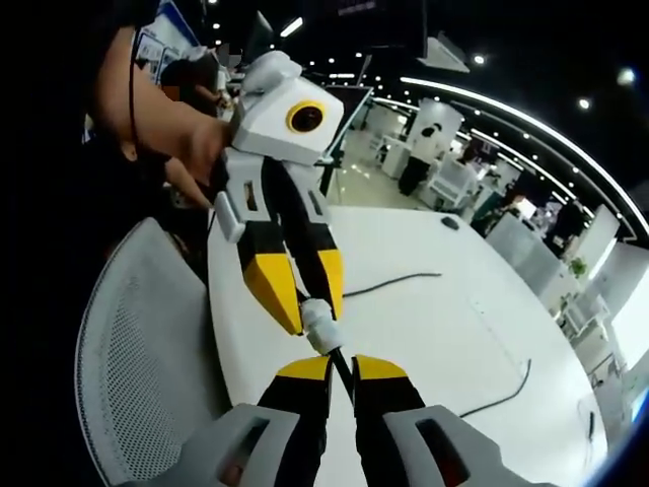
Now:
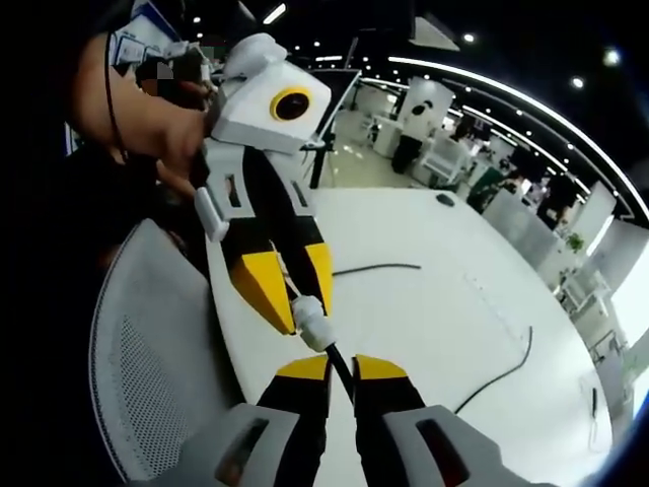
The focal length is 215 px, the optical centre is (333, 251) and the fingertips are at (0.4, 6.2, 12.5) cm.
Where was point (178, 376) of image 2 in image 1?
[168, 380]
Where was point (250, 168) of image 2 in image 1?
[268, 177]
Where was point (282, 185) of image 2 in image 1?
[298, 193]
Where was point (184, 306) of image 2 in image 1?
[180, 309]
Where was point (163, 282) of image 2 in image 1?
[161, 282]
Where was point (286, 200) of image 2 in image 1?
[301, 207]
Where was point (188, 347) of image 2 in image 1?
[179, 350]
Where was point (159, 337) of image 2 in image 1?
[151, 336]
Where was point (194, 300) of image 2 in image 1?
[190, 304]
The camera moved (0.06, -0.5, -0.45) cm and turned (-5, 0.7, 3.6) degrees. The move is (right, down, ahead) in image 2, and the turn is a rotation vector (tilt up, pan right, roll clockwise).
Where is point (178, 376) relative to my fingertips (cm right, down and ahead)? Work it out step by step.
Same point in image 1: (168, 380)
Lens distortion: too large to triangulate
Depth ≈ 16.7 cm
Right of the camera ≈ -17.9 cm
Down from the camera ≈ 14.4 cm
From the fingertips = (right, down, depth) - fingertips = (-17.9, 14.4, 16.7) - (0.4, 6.2, 12.5) = (-18.3, 8.2, 4.2) cm
Between the fingers? no
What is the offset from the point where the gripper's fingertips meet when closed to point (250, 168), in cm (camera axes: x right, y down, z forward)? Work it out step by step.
Same point in image 1: (268, 177)
Lens distortion: too large to triangulate
Depth ≈ 13.5 cm
Right of the camera ≈ -5.8 cm
Down from the camera ≈ -5.8 cm
From the fingertips = (right, down, depth) - fingertips = (-5.8, -5.8, 13.5) - (0.4, 6.2, 12.5) = (-6.2, -12.0, 1.0) cm
Between the fingers? no
